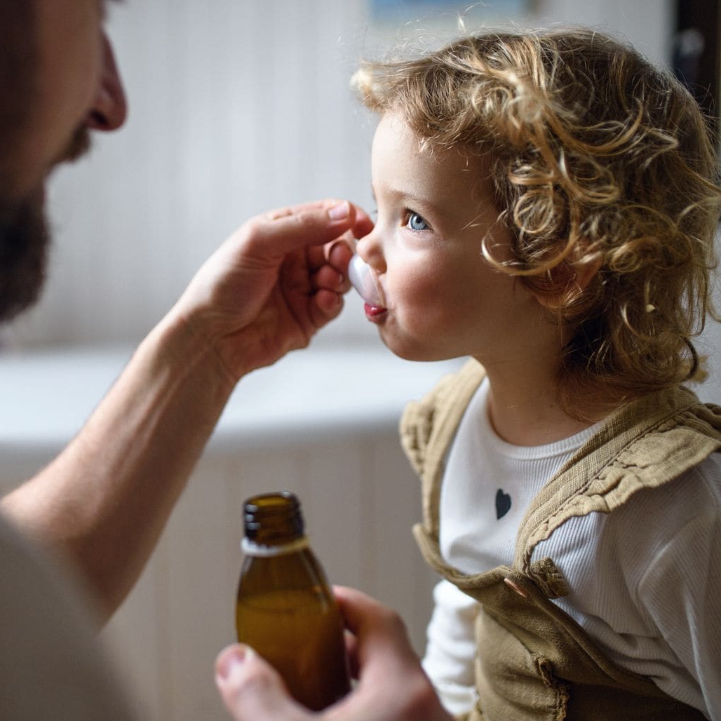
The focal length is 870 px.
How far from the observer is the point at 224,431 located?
1184mm

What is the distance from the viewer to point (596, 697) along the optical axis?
23.8 inches

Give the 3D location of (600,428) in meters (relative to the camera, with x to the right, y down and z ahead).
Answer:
(0.16, 0.05, 0.59)

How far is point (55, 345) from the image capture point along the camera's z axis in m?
2.60

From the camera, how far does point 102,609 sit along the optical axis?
0.66 m

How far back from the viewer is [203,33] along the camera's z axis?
7.80 ft

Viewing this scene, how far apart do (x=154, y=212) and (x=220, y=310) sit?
184cm

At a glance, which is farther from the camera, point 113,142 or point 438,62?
point 113,142

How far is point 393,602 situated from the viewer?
1.27 m

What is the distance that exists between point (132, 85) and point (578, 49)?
6.91ft

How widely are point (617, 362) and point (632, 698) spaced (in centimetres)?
23

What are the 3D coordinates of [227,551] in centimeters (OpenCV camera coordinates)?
(-18, 26, 117)

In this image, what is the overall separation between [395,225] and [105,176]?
209cm

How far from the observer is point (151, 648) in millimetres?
1163

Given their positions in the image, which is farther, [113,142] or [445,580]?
[113,142]

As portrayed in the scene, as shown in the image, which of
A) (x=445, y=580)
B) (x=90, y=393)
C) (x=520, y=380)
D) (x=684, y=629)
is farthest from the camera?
(x=90, y=393)

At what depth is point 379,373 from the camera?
6.75 feet

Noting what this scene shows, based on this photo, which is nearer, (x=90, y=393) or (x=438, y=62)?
(x=438, y=62)

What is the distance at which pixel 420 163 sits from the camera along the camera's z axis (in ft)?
1.96

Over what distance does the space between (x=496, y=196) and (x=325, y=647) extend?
31 centimetres

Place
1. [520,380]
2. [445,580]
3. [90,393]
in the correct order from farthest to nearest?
1. [90,393]
2. [445,580]
3. [520,380]

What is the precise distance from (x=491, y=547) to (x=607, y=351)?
17cm

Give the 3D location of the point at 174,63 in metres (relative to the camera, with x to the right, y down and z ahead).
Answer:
(-0.52, -0.83, 2.42)
